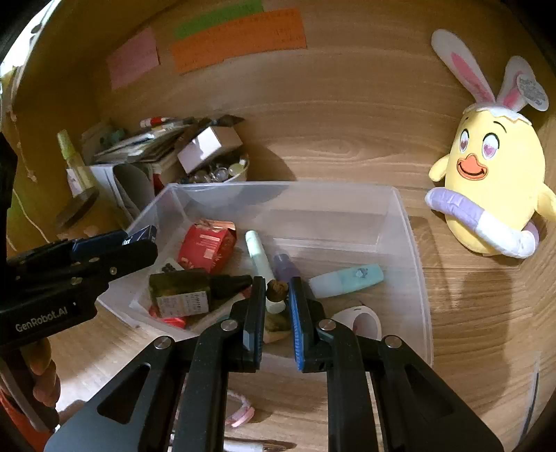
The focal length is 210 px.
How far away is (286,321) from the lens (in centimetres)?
16.1

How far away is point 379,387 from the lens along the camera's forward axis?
5.2cm

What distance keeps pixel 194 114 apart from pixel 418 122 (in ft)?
1.13

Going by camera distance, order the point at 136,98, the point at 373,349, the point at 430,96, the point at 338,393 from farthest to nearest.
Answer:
the point at 136,98 → the point at 430,96 → the point at 373,349 → the point at 338,393

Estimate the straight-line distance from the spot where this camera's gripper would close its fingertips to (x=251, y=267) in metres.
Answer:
0.10

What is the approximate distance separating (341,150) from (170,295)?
28.3 centimetres

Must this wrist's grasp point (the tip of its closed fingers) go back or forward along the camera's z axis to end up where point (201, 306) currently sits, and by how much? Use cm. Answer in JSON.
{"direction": "forward", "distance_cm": 3.6}

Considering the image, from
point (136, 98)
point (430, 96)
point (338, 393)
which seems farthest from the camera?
point (136, 98)

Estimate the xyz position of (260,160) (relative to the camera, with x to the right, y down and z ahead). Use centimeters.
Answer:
(-2.2, -11.4, 33.6)

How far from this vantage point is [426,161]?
25.2 cm

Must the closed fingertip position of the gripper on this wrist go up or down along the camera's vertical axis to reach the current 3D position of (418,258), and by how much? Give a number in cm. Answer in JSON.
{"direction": "up", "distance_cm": 1.9}

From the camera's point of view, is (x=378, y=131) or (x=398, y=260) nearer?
(x=398, y=260)

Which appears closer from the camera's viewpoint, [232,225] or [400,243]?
[400,243]

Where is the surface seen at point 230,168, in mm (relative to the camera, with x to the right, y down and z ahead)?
(-60, -85, 282)

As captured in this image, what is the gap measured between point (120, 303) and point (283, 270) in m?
0.17

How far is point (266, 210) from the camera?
0.760 feet

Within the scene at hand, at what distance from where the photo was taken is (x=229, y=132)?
11.46 inches

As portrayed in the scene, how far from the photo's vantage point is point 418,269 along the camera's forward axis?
0.11m

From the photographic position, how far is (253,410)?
0.12 metres

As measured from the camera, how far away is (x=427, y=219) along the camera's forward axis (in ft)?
0.78

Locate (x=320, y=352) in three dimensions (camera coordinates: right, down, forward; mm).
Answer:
(16, 42, 65)

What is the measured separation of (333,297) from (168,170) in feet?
0.90

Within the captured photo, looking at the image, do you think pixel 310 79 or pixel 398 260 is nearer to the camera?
pixel 398 260

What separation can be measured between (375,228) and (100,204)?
335 mm

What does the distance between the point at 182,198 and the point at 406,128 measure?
0.32m

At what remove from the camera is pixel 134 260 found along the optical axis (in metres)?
0.12

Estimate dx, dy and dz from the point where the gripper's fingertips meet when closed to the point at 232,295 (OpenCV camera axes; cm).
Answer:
(-3.8, 2.1, 5.7)
